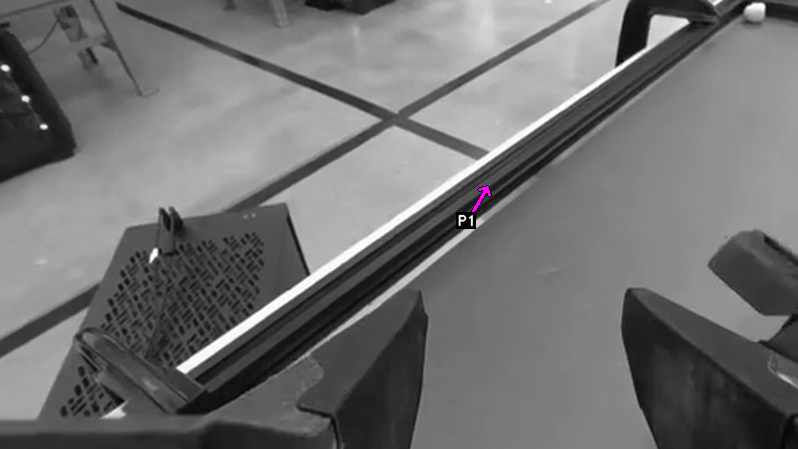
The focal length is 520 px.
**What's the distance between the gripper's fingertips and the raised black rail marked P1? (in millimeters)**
approx. 236 mm

